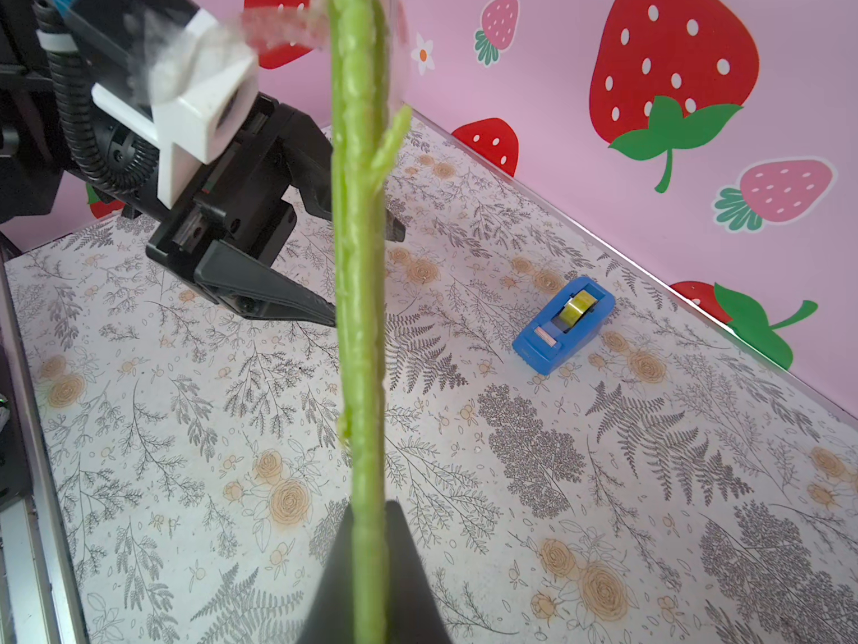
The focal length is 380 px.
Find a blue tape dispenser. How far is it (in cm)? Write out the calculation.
Location: (568, 322)
Edge pixels: (528, 363), (602, 288)
Size in pixels = √((602 − 528)² + (363 − 288)²) = 105 px
True size ≈ 12.4 cm
Depth = focal length × true size ÷ size in pixels = 380 × 12.4 ÷ 105 = 44.9 cm
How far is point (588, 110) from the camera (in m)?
0.523
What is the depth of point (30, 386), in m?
0.438
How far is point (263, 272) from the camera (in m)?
0.190
